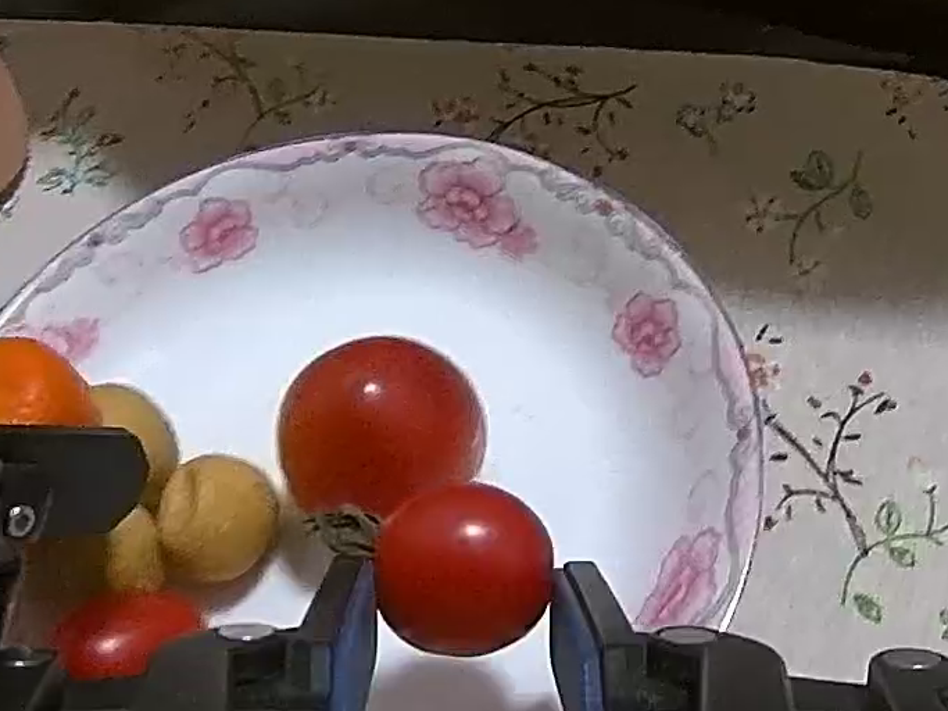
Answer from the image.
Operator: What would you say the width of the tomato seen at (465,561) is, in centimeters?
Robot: 2.4 centimeters
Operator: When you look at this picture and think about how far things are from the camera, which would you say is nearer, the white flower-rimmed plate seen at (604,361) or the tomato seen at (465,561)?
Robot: the tomato
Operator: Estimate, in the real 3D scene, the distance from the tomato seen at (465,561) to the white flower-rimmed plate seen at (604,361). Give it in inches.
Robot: 4.0 inches
